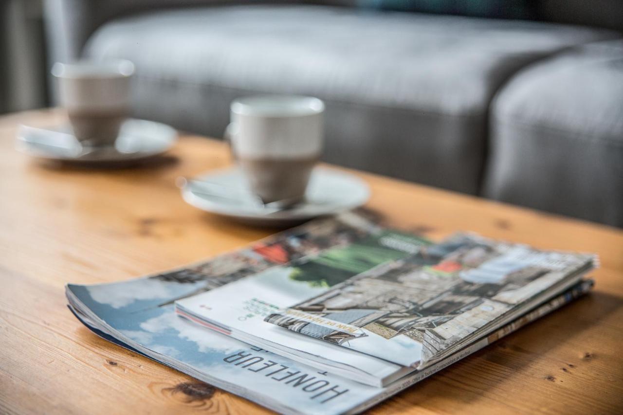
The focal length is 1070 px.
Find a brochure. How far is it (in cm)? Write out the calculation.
Pixel: (387, 297)
Edges: (179, 313), (593, 266)
Apparent size = sqrt((593 - 179)**2 + (313 - 266)**2) = 417 px
Physical size ~ 25.4 cm
Distance from the camera = focal length * physical size / apparent size = 1070 * 25.4 / 417 = 65.2 cm
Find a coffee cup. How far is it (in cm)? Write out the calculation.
Pixel: (276, 144)
Edges: (274, 95), (282, 201)
Apparent size = sqrt((282 - 274)**2 + (201 - 95)**2) = 106 px
Physical size ~ 8.3 cm
Distance from the camera = focal length * physical size / apparent size = 1070 * 8.3 / 106 = 83.8 cm
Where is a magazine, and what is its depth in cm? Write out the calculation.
Pixel: (238, 359)
Edges: (70, 306), (585, 292)
Apparent size = sqrt((585 - 70)**2 + (306 - 292)**2) = 515 px
Physical size ~ 29.4 cm
Distance from the camera = focal length * physical size / apparent size = 1070 * 29.4 / 515 = 61.1 cm
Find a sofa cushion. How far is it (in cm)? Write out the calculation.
Pixel: (339, 64)
Edges: (89, 53), (609, 35)
Apparent size = sqrt((609 - 89)**2 + (53 - 35)**2) = 520 px
Physical size ~ 66.3 cm
Distance from the camera = focal length * physical size / apparent size = 1070 * 66.3 / 520 = 136.4 cm
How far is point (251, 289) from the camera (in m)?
0.672
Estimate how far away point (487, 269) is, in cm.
70.1
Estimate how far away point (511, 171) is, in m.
1.163
